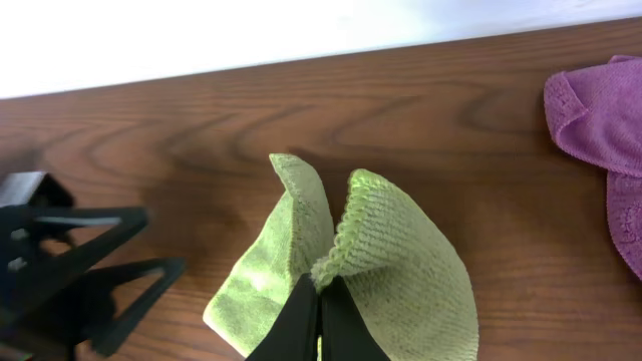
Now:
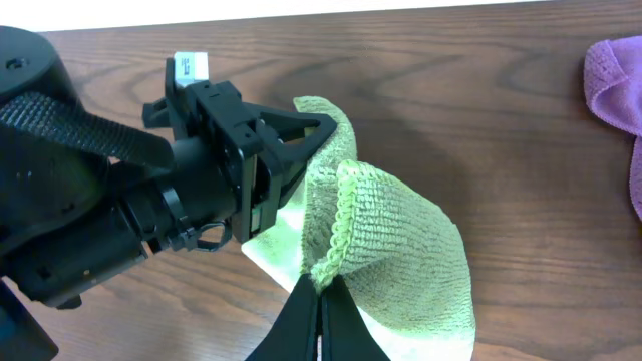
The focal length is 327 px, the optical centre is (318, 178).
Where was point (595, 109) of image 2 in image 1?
[561, 144]
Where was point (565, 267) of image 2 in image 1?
[551, 321]
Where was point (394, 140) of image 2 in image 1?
hidden
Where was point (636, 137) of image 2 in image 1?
[607, 171]
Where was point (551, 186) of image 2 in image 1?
[526, 229]
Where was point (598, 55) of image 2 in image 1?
[555, 88]
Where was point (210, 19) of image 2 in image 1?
[169, 76]
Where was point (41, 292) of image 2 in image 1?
moved
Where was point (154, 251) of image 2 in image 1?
moved
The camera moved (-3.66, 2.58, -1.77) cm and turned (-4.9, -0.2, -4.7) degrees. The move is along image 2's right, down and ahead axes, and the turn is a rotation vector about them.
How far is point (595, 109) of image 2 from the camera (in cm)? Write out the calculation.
In image 1: (561, 144)
Lens distortion: small
Without the rotation = (561, 144) rotated by (4.9, 0.2, 4.7) degrees = (568, 136)
Shift in x = 568 - 595 = -27 px
Pixels from centre = 568 - 318 = 250 px
Depth = (focal length * move right - pixels from centre * move ahead) / shift = (327 * (-3.66) - 250 * (-1.77)) / (-27) = (-1196.82 - (-442.5)) / (-27) = -754.32 / (-27) = 27.9 cm
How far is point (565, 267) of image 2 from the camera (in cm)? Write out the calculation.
In image 1: (551, 321)
Lens distortion: small
Without the rotation = (551, 321) rotated by (4.9, 0.2, 4.7) degrees = (534, 307)
Shift in y = 307 - 267 = 40 px
Pixels from centre = 307 - 178 = 129 px
Depth = (focal length * move down - pixels from centre * move ahead) / shift = (327 * 2.58 - 129 * (-1.77)) / 40 = (843.66 - (-228.33)) / 40 = 1071.99 / 40 = 26.8 cm
